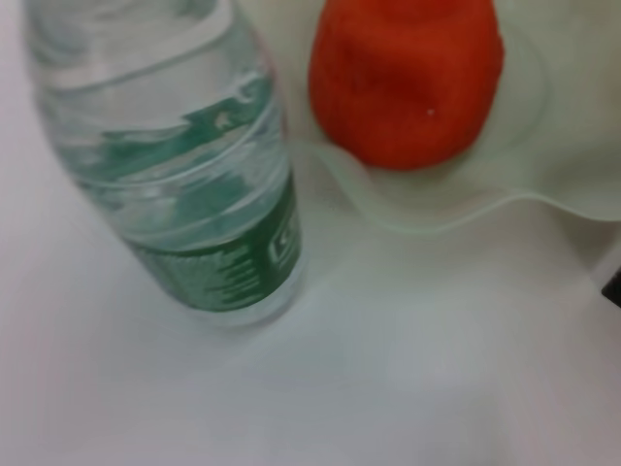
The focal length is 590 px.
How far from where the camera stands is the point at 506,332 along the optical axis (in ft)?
0.760

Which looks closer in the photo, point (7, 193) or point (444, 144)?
point (444, 144)

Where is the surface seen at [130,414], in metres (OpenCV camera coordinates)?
(-0.070, 0.068, 0.224)

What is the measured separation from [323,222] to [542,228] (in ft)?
0.305

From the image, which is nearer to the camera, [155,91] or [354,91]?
[155,91]

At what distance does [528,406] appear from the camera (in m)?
0.219

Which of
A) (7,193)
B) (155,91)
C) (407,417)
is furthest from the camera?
(7,193)

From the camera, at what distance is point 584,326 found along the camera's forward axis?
0.232m

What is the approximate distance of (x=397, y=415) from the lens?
0.220 m

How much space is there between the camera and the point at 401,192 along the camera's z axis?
0.849ft

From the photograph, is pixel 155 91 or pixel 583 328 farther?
pixel 583 328

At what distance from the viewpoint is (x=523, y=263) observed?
0.244 metres

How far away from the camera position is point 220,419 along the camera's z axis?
22.2 centimetres

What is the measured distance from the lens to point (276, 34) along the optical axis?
10.74 inches

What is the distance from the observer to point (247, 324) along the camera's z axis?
23.7cm

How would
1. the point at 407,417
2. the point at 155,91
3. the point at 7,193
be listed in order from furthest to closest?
1. the point at 7,193
2. the point at 407,417
3. the point at 155,91

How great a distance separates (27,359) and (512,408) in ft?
0.617

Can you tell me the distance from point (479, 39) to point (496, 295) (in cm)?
10.0

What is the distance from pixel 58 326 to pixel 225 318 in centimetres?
7.5

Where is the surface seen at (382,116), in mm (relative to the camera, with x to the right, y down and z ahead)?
(26, -47, 235)

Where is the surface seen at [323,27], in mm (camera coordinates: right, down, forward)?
(3, -84, 239)

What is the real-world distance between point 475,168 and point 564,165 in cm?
3.7

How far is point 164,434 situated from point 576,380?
6.12 inches
